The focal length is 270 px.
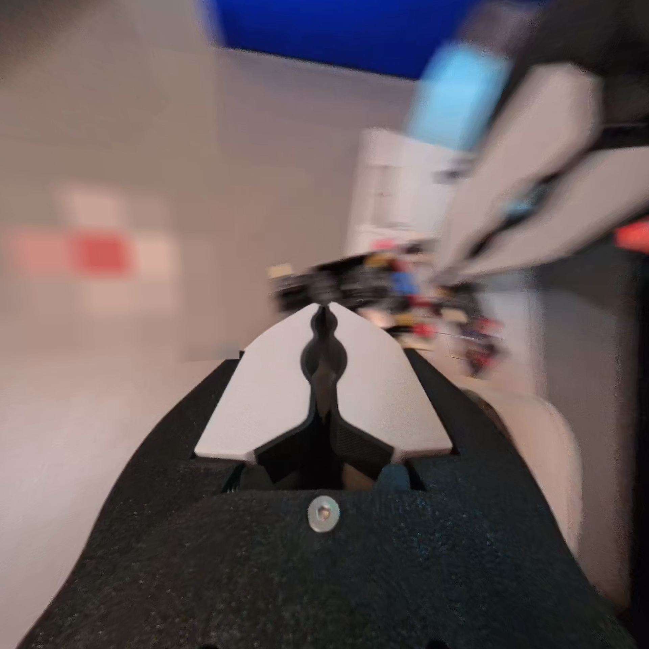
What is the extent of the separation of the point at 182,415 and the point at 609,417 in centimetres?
24.0

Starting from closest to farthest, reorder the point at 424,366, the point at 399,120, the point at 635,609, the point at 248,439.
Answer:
1. the point at 248,439
2. the point at 424,366
3. the point at 635,609
4. the point at 399,120

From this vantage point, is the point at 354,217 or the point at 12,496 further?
the point at 354,217

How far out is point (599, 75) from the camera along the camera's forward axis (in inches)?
3.57

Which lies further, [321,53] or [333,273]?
[321,53]

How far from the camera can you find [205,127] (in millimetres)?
193

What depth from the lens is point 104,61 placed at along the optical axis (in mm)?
199

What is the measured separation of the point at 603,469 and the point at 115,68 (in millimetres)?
419

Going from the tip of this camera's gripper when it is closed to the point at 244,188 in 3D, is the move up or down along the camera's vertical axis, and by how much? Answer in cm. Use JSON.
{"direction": "up", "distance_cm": 8.3}

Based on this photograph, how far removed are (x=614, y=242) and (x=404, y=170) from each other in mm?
177

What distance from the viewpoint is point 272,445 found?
6.6 centimetres

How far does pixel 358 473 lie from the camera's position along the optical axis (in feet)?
0.447

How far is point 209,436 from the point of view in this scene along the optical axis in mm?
68

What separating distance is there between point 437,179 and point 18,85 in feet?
0.971

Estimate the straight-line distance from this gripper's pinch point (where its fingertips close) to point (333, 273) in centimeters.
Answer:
2.9

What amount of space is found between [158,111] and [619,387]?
0.365 meters

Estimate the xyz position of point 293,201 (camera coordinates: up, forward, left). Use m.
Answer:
(0.083, 0.185, 0.021)

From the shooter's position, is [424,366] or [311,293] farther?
[311,293]

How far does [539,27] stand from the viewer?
3.46 inches

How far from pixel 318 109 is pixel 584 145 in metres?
0.184

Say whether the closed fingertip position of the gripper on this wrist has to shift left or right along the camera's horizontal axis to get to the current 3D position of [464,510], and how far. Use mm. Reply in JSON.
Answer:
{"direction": "right", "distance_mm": 26}

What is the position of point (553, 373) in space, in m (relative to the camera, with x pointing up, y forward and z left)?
(-0.031, 0.174, -0.146)

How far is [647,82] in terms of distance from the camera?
0.092 metres

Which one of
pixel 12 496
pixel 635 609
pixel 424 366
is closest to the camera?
pixel 424 366

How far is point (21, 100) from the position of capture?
17.9 centimetres

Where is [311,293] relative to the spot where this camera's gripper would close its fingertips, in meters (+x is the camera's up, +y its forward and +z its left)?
(0.010, 0.012, 0.007)

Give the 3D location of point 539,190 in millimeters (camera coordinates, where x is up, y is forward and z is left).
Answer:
(67, 136, -108)
